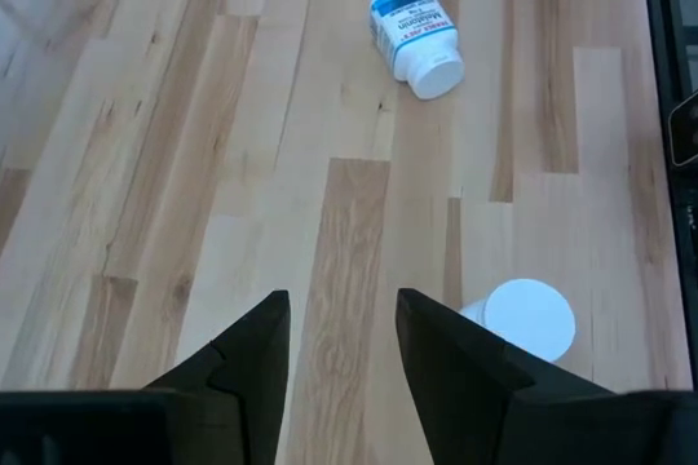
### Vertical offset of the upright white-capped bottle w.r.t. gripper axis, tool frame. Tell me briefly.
4.4 centimeters down in the tool frame.

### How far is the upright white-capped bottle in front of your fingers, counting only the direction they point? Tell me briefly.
Approx. 7.0 centimeters.

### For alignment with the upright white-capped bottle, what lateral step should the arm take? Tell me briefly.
Close to 9.2 centimeters to the right.

